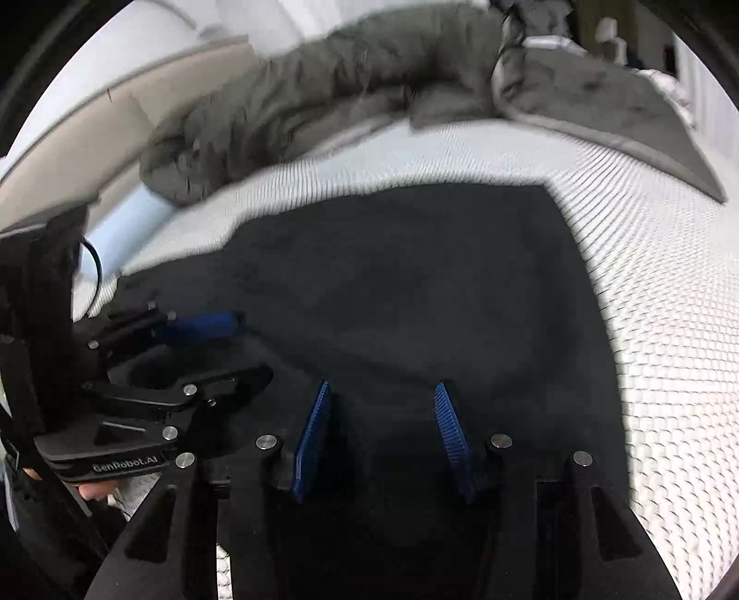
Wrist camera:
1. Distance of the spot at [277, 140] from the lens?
Around 0.525 m.
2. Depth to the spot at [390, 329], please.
Around 0.143 m.
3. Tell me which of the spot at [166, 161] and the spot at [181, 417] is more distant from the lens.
The spot at [166, 161].
